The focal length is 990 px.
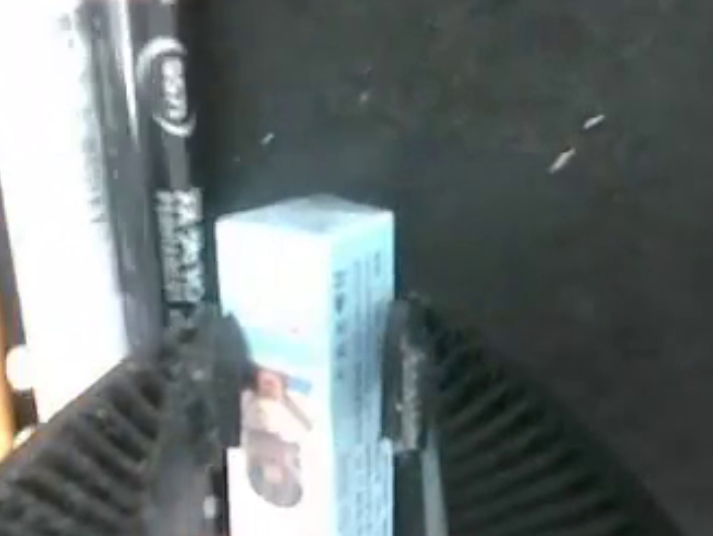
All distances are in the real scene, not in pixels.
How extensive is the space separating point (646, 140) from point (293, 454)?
0.195ft

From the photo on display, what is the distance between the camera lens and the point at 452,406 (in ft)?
0.36

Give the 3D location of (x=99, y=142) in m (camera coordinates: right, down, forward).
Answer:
(-0.031, -0.015, 0.116)

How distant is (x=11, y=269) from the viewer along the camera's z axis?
0.13 metres

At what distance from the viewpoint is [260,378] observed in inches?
4.89

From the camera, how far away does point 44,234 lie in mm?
118

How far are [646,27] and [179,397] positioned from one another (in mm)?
71

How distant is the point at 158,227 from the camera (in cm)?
12.0

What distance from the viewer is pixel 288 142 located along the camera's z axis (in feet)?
0.40

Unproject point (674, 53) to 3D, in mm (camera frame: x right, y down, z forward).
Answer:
(39, -26, 122)

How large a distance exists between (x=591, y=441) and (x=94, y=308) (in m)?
0.06

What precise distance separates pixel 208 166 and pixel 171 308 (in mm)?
18

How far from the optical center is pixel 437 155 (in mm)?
125

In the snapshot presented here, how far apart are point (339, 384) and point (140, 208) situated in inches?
1.26

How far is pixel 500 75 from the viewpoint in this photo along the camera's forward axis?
4.79 inches

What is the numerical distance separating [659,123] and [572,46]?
15mm

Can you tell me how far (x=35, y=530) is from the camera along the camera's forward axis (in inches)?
3.71

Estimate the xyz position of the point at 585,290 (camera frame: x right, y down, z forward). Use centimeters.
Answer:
(3.0, 0.3, 13.3)
